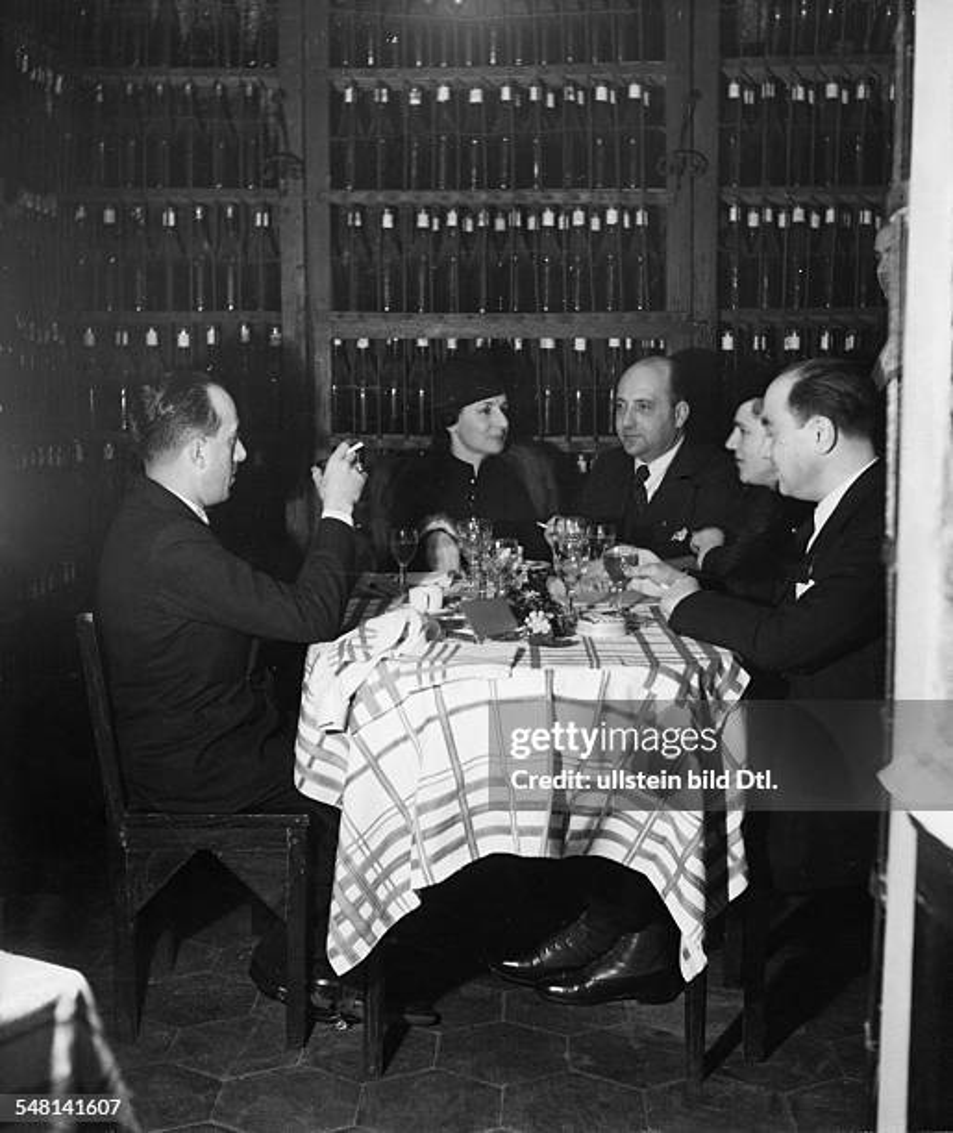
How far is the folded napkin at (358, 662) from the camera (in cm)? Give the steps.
Opposite edges: (410, 605), (301, 716)
Real size ≈ 31.8 cm
Size in pixels = √((410 - 301)² + (716 - 605)²) = 156 px
Focal length ≈ 1320 px
Depth = focal length · real size / size in pixels = 1320 · 31.8 / 156 = 269.1 cm
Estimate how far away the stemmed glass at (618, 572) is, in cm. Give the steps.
Opposite edges: (622, 545), (620, 607)
Real size ≈ 14.9 cm
Size in pixels = √((622 - 620)² + (607 - 545)²) = 62 px
Depth = focal length · real size / size in pixels = 1320 · 14.9 / 62 = 317.2 cm
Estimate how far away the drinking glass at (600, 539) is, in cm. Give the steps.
Opposite edges: (599, 522), (599, 558)
Real size ≈ 9.0 cm
Size in pixels = 558 - 522 = 36 px
Depth = focal length · real size / size in pixels = 1320 · 9.0 / 36 = 330.0 cm
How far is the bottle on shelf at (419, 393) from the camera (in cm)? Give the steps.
Opposite edges: (421, 340), (419, 434)
Real size ≈ 38.1 cm
Size in pixels = √((421 - 419)² + (434 - 340)²) = 94 px
Depth = focal length · real size / size in pixels = 1320 · 38.1 / 94 = 535.0 cm
